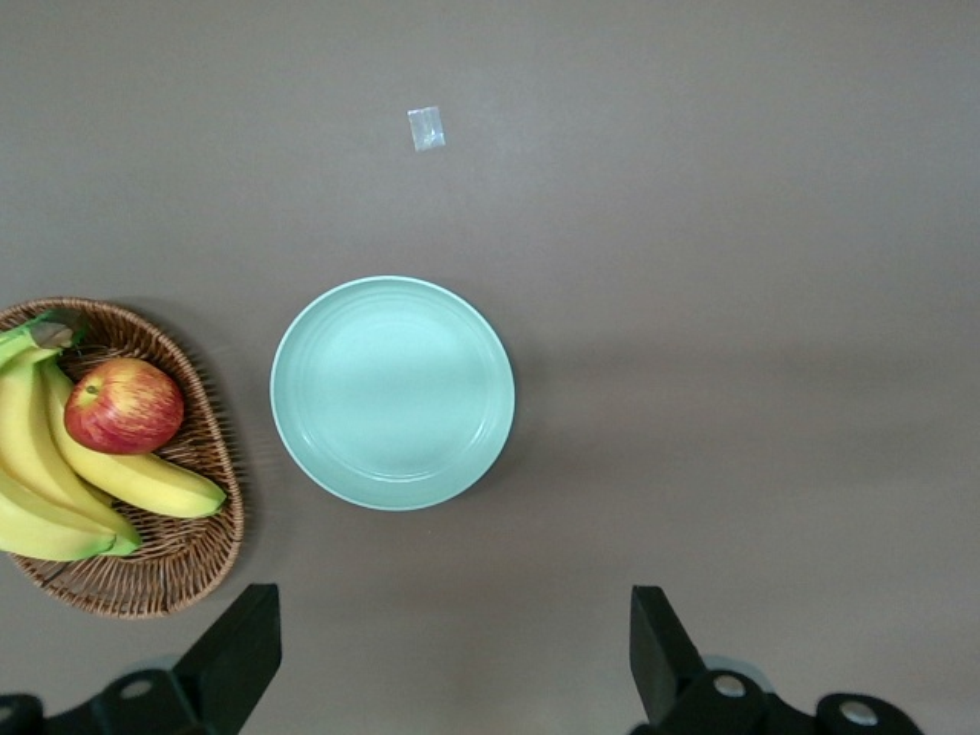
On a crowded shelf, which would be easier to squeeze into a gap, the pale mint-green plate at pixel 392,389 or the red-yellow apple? the red-yellow apple
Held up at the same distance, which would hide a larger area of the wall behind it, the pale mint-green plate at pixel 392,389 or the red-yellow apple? the pale mint-green plate
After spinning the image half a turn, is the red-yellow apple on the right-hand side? yes
